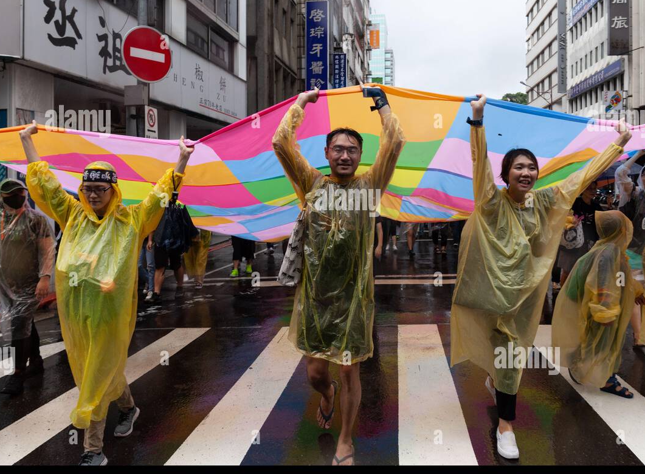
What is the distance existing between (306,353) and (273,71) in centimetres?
2314

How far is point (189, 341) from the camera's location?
638cm

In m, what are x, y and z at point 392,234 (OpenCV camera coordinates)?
(1.92, -0.08, 14.13)

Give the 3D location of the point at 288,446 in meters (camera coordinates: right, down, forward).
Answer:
(-0.22, 1.40, 3.51)

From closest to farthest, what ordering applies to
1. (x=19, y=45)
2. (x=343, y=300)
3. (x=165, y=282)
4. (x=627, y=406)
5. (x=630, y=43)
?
(x=343, y=300) → (x=627, y=406) → (x=19, y=45) → (x=165, y=282) → (x=630, y=43)

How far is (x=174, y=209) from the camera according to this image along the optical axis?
838cm

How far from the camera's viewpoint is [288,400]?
4360mm

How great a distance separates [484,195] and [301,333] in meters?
1.52

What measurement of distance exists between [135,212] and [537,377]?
3.72m

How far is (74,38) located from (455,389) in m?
9.35

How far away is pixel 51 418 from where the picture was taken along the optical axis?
4.19 m

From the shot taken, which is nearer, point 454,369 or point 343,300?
point 343,300

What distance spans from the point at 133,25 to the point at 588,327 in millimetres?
11578

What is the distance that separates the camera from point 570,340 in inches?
170

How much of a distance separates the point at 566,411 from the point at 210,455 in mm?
2648

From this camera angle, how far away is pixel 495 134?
4683mm

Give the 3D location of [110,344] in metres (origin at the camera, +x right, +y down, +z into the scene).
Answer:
(-1.33, 0.68, 3.35)

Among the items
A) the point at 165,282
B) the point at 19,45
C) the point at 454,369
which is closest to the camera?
the point at 454,369

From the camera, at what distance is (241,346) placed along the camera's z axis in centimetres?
611

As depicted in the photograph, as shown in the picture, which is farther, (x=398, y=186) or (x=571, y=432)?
(x=398, y=186)

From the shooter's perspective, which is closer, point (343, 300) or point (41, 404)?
point (343, 300)

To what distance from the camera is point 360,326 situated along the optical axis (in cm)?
322

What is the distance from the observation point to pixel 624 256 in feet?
14.0
